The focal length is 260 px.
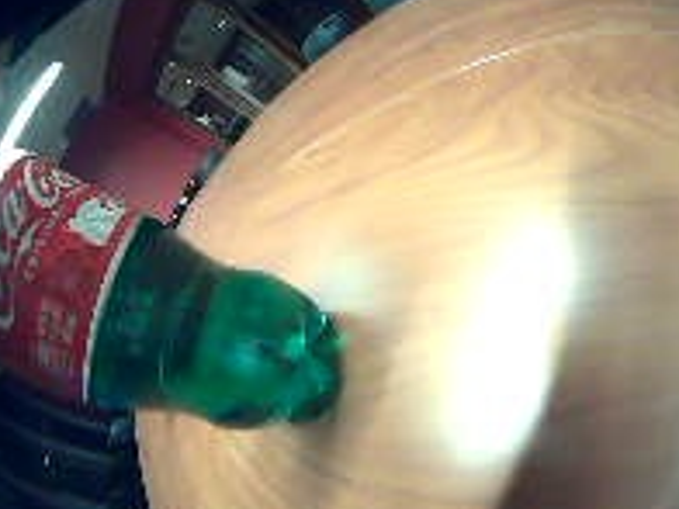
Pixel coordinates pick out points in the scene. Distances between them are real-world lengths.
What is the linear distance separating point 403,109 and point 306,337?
16.7 cm

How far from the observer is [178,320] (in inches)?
2.94

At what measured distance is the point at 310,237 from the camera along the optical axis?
0.588 ft

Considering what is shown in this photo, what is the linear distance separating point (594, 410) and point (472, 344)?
0.040m

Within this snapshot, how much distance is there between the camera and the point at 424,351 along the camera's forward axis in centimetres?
8.0

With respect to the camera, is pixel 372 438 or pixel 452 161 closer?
pixel 372 438

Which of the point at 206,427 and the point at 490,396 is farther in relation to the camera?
the point at 206,427

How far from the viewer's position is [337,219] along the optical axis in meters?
0.163

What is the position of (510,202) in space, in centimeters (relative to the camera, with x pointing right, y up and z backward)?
(6.0, 2.1, -8.1)

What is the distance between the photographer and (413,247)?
0.347 feet

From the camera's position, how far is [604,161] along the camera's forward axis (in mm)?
58

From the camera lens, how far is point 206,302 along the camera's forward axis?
83 mm

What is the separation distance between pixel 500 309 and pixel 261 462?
0.147 meters

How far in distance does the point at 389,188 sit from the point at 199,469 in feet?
0.916

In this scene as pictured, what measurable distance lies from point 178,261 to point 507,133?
5.42 inches

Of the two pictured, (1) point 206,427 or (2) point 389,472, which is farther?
(1) point 206,427

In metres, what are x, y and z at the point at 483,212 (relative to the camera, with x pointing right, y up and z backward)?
(0.052, 0.017, -0.088)

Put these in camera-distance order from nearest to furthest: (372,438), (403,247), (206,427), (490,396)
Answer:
(490,396) → (372,438) → (403,247) → (206,427)

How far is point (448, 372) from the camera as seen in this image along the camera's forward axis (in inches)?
2.78

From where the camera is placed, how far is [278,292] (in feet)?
0.341

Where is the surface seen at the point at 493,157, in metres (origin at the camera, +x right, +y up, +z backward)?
(0.062, 0.043, -0.095)

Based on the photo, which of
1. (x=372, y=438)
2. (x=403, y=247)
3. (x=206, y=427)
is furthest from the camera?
(x=206, y=427)

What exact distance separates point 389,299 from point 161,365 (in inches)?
3.37
